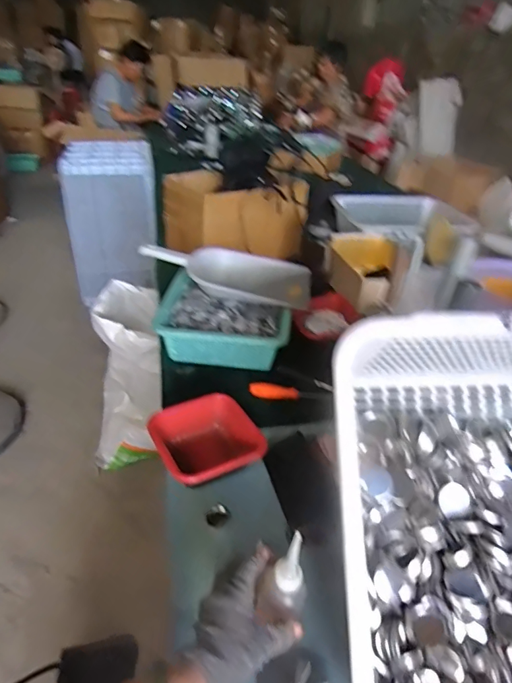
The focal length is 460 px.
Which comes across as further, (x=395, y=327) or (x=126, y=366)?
(x=126, y=366)

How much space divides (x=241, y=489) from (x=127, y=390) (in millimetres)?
833

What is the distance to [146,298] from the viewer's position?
1.427 meters

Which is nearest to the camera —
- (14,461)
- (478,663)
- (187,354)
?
(478,663)

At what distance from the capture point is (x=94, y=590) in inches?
50.12

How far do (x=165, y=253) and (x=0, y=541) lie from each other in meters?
0.978

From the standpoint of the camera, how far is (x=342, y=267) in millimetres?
1233

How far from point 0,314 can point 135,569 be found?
58.26 inches

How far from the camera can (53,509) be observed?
4.707 ft

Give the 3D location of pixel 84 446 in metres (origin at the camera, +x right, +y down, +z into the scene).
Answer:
(-0.593, 0.363, 1.598)

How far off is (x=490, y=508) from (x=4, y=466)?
151.5 centimetres

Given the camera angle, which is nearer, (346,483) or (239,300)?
(346,483)

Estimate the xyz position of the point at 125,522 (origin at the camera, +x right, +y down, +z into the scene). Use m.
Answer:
(-0.395, 0.544, 1.397)

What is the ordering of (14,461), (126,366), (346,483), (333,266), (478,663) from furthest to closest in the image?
(14,461) > (126,366) > (333,266) > (478,663) > (346,483)

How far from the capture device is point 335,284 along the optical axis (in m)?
1.248

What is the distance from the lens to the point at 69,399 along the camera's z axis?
172.9cm

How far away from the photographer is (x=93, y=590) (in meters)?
1.273

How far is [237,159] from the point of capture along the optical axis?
4.164 feet

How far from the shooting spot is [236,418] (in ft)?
2.457

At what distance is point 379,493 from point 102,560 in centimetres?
112.0

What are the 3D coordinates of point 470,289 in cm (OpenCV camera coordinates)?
(23.9, -5.8, 51.6)

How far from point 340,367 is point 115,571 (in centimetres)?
117.1

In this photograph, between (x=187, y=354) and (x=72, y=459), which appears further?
(x=72, y=459)
